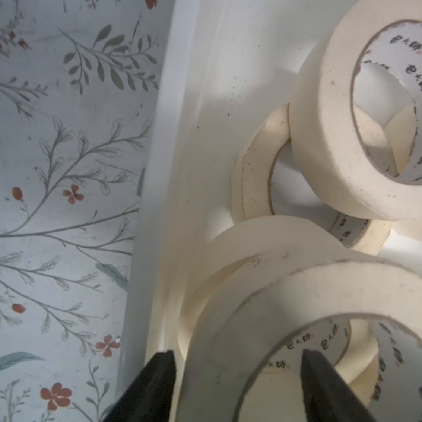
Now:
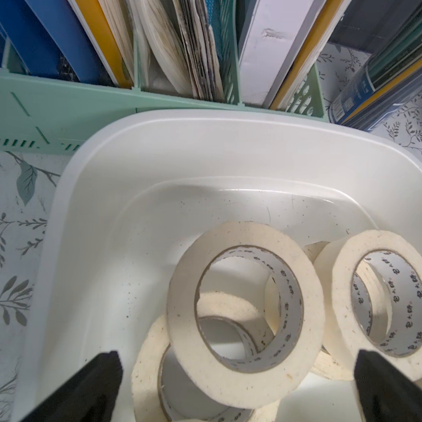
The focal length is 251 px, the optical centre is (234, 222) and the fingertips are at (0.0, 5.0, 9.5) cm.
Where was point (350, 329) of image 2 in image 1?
out of view
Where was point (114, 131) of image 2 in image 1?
out of view
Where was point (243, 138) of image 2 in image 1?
out of view
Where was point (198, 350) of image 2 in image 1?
[347, 133]
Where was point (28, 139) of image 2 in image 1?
out of view
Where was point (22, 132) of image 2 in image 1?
out of view
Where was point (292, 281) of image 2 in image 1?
out of view
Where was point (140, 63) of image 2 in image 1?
out of view
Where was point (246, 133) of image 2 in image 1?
out of view
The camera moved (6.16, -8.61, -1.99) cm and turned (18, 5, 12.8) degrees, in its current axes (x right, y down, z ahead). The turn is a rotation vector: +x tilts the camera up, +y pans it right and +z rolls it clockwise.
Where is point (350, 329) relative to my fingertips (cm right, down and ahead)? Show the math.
Same point in image 1: out of view, so can't triangulate
Depth by eye: about 19.0 cm
Right of the camera: about 8.8 cm
Down from the camera: about 7.6 cm
Offset = (right, down, depth) - fingertips = (8.8, 7.6, 19.0) - (0.0, 5.0, 9.5) = (8.8, 2.6, 9.5) cm
Between the fingers? no
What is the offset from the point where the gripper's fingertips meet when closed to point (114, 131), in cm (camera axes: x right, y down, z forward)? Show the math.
Same point in image 1: out of view, so can't triangulate
Depth by eye: about 16.7 cm
Right of the camera: about -8.0 cm
Down from the camera: about -5.7 cm
Offset = (right, down, depth) - fingertips = (-8.0, -5.7, 16.7) - (0.0, 5.0, 9.5) = (-8.0, -10.7, 7.2) cm
Between the fingers? no
